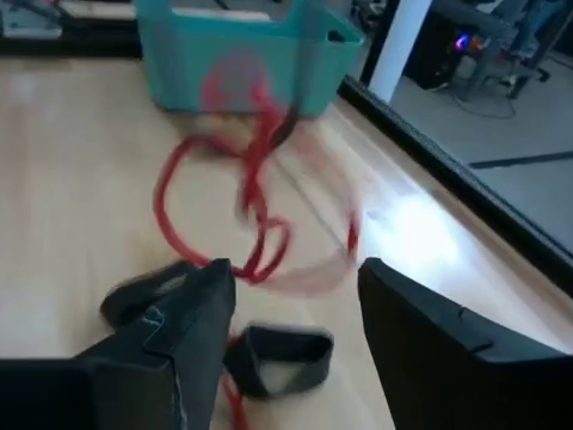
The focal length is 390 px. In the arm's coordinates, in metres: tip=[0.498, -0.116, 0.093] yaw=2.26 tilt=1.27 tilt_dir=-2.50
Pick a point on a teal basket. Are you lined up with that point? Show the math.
Teal basket: at (189, 42)
Spot straight below the gripper: (251, 426)
Error right in the image: about -0.070 m
Error up in the image: about 0.242 m
Image right, in the arm's axes = (cos(yaw), sin(yaw)) = (cos(2.26), sin(2.26)) = (-0.636, 0.772)
Image up, in the arm's axes = (-sin(yaw), cos(yaw)) = (-0.772, -0.636)
Move = error right * image right + error up * image up = -0.070 * (-0.636, 0.772) + 0.242 * (-0.772, -0.636) = (-0.142, -0.208) m
New position = tip + move = (0.498, -0.116) + (-0.142, -0.208) = (0.356, -0.324) m
Distance to move = sqrt((-0.142)^2 + (-0.208)^2) = 0.252 m
Lined up (within 0.02 m)? 0.252 >= 0.02, so no
